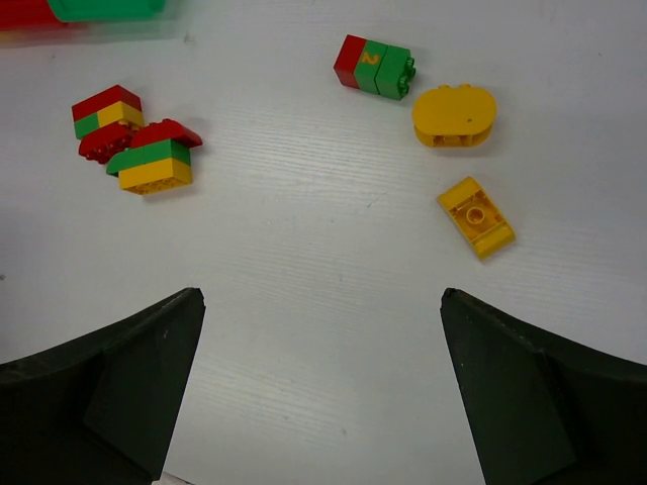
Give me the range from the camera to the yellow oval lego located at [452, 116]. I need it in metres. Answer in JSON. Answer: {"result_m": 0.307}
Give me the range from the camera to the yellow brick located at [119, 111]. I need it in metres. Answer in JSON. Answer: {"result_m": 0.403}
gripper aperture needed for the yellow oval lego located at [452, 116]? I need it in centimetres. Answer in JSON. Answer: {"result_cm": 6.1}
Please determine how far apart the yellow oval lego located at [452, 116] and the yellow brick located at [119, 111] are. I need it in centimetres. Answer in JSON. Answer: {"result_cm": 32.3}
